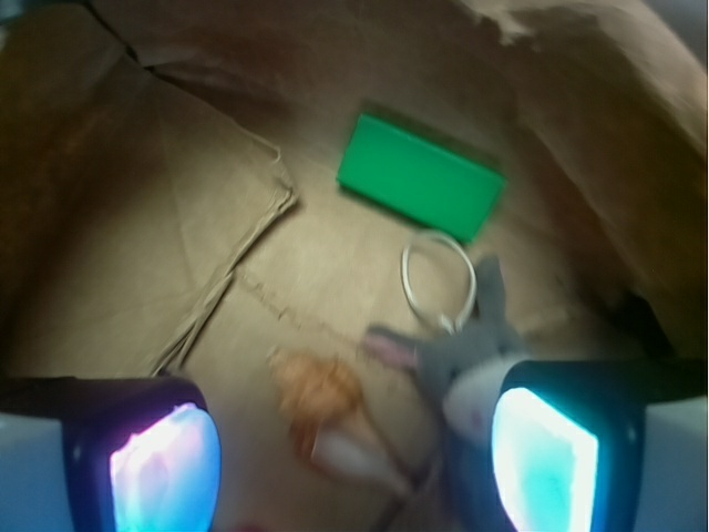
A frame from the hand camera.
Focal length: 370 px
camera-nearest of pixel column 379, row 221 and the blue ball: no blue ball in view
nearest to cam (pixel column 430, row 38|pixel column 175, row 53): pixel column 430, row 38
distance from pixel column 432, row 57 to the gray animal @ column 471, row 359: 9.9 cm
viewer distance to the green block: 14.0 cm
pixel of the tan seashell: column 322, row 405
